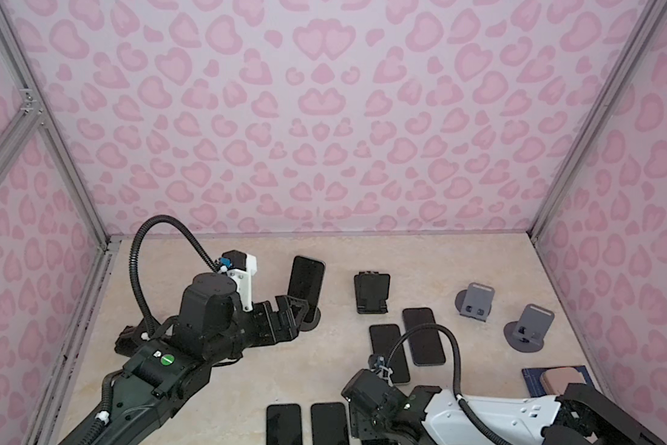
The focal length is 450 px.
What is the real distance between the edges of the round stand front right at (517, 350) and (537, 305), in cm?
11.0
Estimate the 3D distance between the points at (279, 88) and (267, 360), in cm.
58.4
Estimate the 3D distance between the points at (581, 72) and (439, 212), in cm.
42.8
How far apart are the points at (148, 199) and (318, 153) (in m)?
0.448
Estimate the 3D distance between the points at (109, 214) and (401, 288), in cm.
77.9
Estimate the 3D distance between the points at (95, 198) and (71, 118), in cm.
22.6
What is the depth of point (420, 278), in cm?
114.0
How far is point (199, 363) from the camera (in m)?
0.547
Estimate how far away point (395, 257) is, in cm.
119.4
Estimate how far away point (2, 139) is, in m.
0.847
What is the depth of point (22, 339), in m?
0.927
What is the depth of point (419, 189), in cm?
116.2
